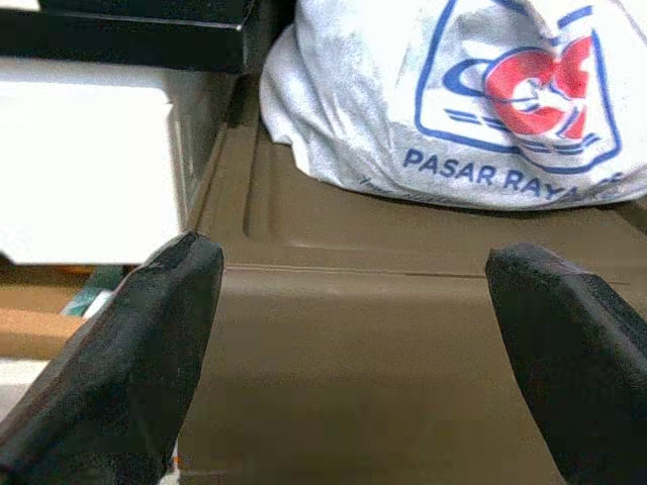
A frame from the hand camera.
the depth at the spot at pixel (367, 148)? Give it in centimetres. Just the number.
28.5
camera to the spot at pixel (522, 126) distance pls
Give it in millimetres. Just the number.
260
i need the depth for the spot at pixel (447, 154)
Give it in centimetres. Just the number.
27.5
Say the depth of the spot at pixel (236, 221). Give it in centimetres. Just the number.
24.4
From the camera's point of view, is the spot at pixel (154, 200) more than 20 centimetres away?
yes
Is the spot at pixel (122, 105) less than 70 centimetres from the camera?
yes
